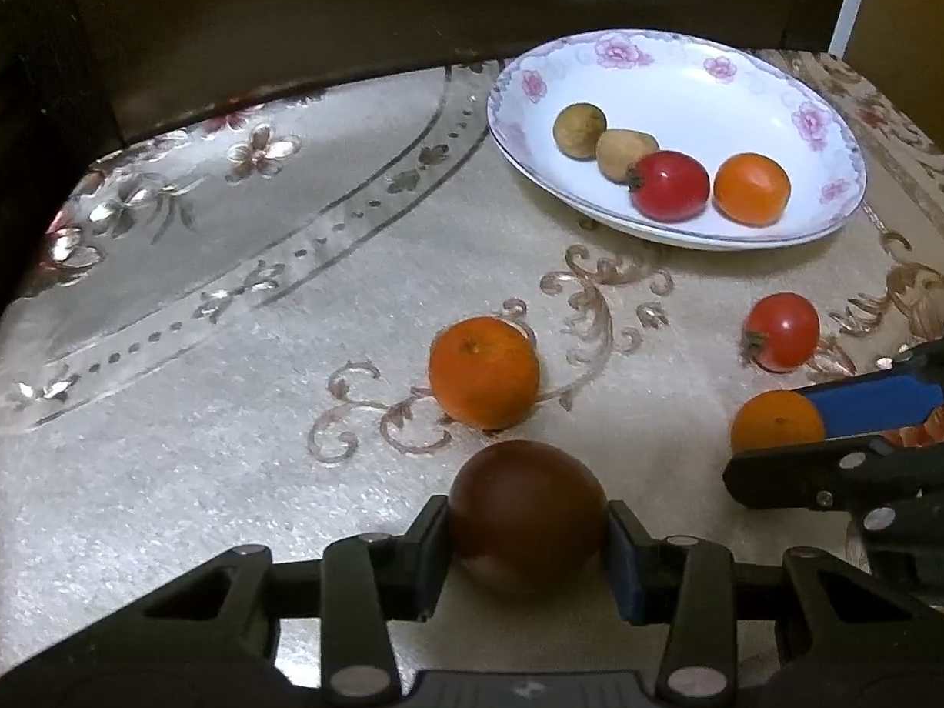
<question>If the picture loses rows of pixels from its top, does the dark red tomato at [669, 185] outlast the dark brown round fruit at [528, 512]?</question>
<answer>no</answer>
<question>Of the two sideways gaps around the white floral bowl at [712, 102], is the gap to the left border the smaller one?</question>
<answer>no</answer>
<question>Is it correct to say that the dark brown round fruit at [528, 512] sits nearer to the camera than the dark red tomato at [669, 185]?</question>
<answer>yes</answer>
<question>Moving the dark red tomato at [669, 185] which way, left or right, would make it more off-centre in the picture?</question>
<answer>right</answer>
